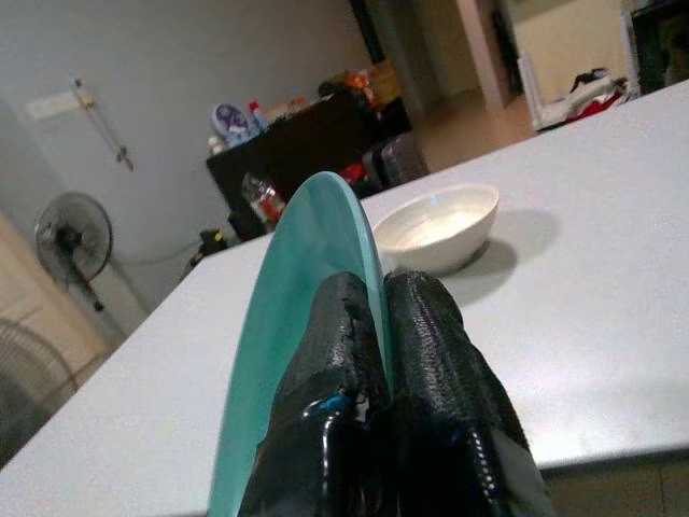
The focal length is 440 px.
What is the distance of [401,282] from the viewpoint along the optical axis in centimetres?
9.0

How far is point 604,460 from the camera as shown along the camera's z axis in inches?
9.94

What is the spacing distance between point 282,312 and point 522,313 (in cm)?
24.7

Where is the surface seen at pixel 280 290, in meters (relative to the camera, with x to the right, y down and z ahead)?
(-0.033, 0.018, 0.230)

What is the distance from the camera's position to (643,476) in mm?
240

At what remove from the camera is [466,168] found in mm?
792

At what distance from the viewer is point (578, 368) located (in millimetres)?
313

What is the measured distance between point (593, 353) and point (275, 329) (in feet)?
0.774

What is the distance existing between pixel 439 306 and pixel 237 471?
19.4cm

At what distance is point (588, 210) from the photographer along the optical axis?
0.484m

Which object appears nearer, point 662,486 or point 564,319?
point 662,486

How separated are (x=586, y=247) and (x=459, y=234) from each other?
125 millimetres

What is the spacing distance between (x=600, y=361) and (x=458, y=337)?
29.6 centimetres

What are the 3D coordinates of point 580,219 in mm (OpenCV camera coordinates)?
(258, -41, 476)

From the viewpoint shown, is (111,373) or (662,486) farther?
(111,373)

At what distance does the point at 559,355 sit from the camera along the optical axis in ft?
1.084

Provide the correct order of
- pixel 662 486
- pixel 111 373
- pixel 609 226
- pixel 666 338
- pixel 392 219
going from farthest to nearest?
1. pixel 111 373
2. pixel 392 219
3. pixel 609 226
4. pixel 666 338
5. pixel 662 486

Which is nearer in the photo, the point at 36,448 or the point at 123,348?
the point at 36,448

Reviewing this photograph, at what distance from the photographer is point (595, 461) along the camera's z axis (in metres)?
0.254

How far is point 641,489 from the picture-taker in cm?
23.6

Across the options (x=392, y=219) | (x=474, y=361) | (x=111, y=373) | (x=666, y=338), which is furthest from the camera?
(x=111, y=373)

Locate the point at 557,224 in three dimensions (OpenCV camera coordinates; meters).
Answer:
(0.238, -0.036, 0.488)
